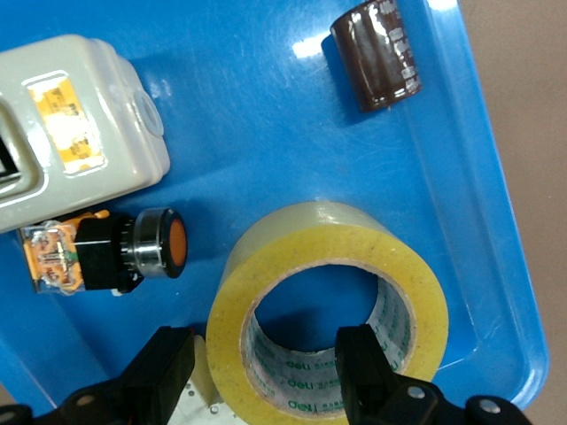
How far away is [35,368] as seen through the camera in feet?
0.564

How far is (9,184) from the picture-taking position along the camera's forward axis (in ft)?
0.404

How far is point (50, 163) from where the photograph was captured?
0.123 metres

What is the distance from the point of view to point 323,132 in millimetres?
176

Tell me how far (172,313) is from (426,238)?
0.152 meters

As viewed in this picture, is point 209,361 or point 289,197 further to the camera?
point 289,197

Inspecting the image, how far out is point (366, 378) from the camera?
11.0 centimetres

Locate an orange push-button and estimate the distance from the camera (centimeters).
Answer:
(110,252), 15.5 centimeters

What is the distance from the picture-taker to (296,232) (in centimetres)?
14.2

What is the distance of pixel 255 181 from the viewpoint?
18.0 centimetres

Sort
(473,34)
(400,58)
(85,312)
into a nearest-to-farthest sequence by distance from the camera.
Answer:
(400,58) → (473,34) → (85,312)

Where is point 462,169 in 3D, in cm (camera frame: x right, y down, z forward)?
(8.4, -2.2, 16.3)

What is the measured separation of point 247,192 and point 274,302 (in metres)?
0.066

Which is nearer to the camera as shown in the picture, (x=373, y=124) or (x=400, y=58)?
(x=400, y=58)

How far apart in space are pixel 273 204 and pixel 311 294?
2.29 inches

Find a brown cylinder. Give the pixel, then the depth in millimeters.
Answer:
(376, 55), 145 millimeters

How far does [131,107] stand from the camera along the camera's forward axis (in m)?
0.136

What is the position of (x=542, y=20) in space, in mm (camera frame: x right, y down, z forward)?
(128, -98, 171)

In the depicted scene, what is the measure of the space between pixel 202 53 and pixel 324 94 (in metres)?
0.062
